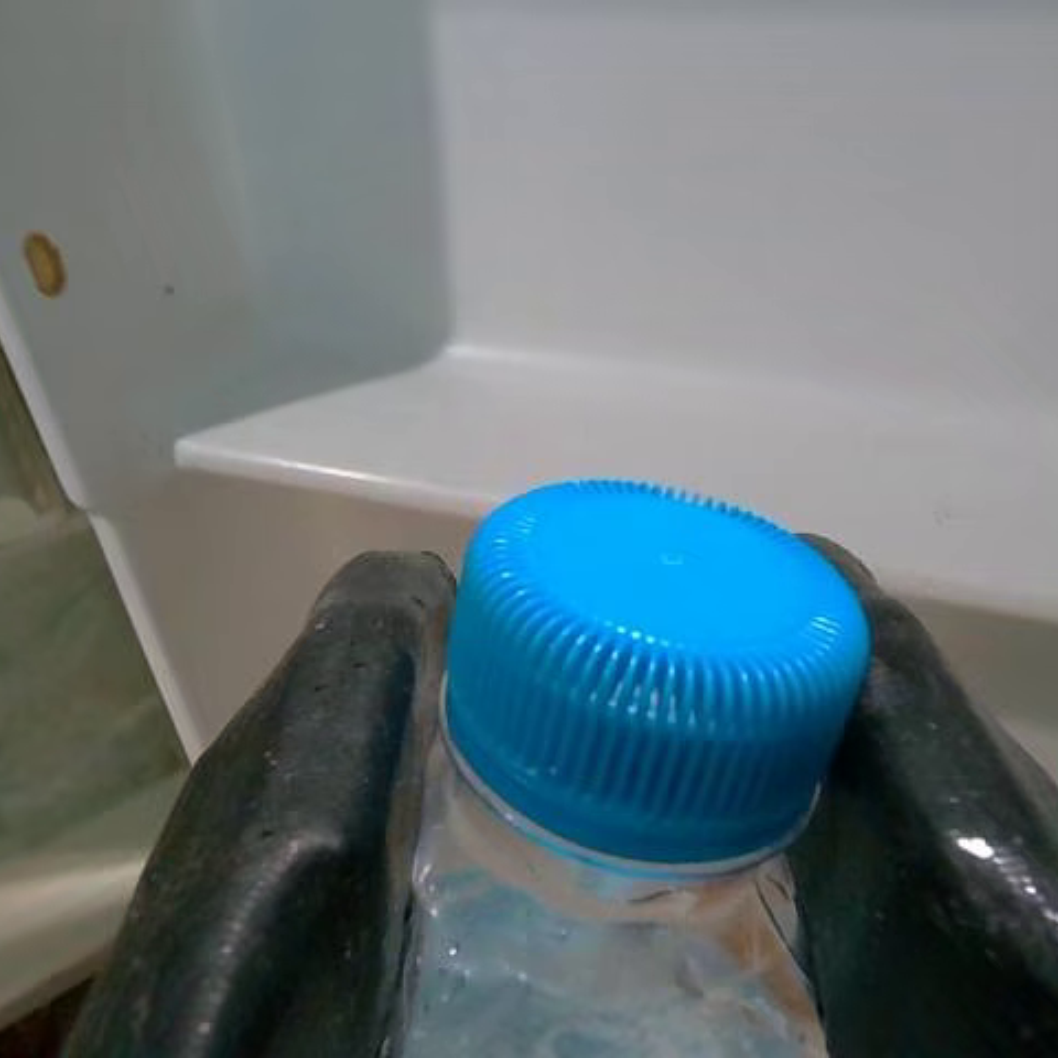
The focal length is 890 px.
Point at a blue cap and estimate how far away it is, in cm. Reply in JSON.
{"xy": [662, 651], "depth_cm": 6.0}
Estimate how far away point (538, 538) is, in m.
0.070
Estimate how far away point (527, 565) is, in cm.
6.6
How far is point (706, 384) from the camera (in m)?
0.233
